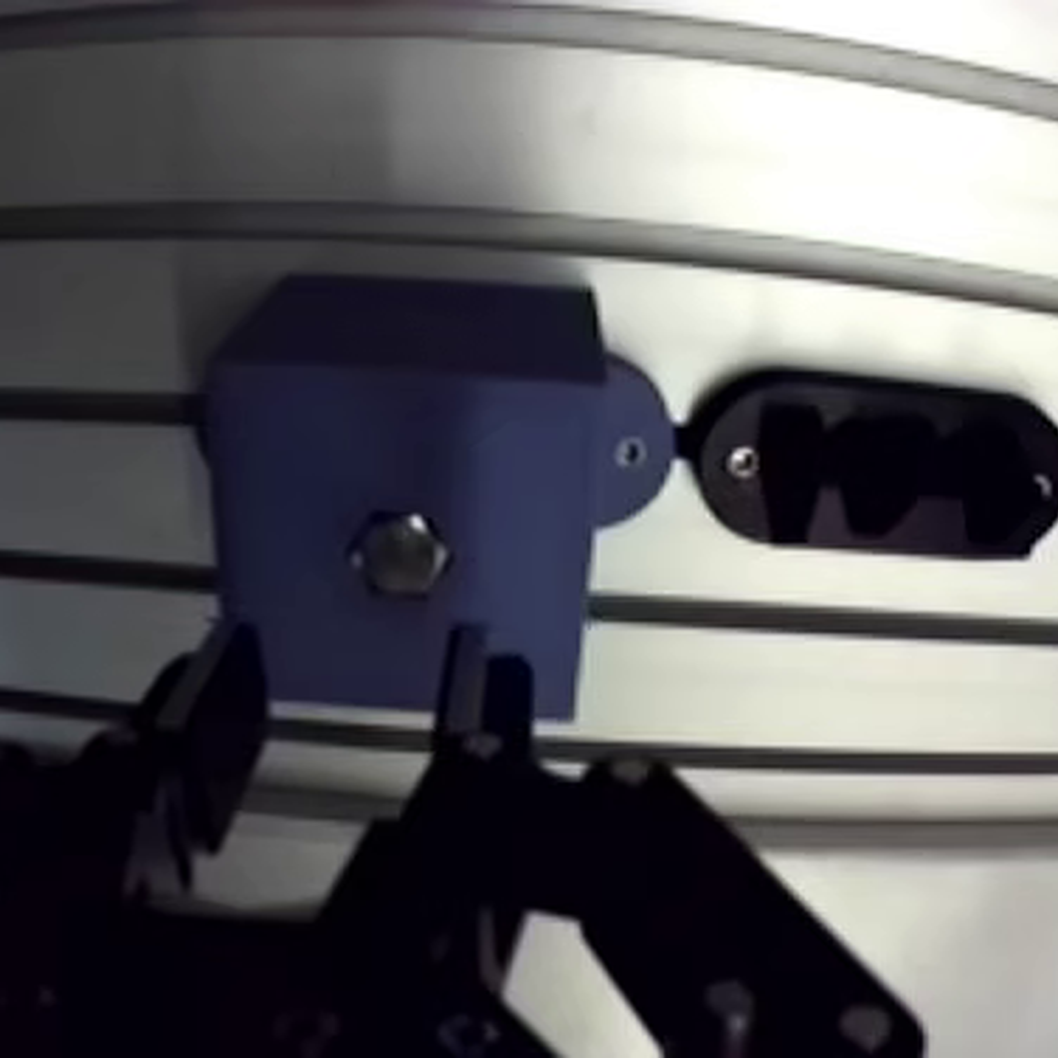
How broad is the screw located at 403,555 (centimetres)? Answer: Approx. 1.8 centimetres.
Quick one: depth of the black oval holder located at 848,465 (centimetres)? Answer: Approx. 23.9 centimetres.
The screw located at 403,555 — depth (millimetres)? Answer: Approx. 205 millimetres.
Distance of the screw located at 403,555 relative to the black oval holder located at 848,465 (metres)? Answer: Approx. 0.104 metres.
